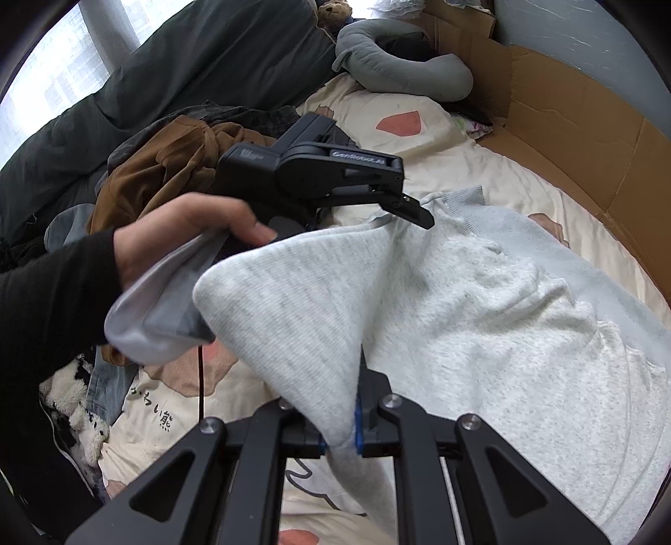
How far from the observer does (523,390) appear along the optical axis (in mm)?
153

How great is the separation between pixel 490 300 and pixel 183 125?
47.0 cm

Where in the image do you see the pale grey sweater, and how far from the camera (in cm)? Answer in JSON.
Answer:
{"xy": [481, 335], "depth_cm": 19.2}

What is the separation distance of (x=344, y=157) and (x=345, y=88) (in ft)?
1.354

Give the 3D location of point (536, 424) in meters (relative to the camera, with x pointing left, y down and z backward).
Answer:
(-0.153, 0.108, -0.132)

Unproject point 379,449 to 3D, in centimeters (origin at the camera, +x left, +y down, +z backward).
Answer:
(-1.3, 5.1, -6.7)

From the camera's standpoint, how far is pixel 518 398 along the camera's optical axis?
0.499 feet

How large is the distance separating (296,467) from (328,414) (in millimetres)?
153

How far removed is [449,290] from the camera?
0.214m

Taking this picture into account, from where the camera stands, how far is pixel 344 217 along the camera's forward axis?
30.4 centimetres

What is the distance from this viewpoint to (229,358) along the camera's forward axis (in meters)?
0.274

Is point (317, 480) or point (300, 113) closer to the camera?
point (317, 480)

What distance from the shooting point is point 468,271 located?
0.728 ft

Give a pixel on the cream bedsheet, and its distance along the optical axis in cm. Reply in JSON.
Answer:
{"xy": [470, 167], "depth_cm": 30.7}

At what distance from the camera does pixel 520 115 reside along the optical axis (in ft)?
1.163

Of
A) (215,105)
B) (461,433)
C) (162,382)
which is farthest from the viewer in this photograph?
(215,105)

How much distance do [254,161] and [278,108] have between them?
0.418 meters

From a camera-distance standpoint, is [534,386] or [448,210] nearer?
[534,386]

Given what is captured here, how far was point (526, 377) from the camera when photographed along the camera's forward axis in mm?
157
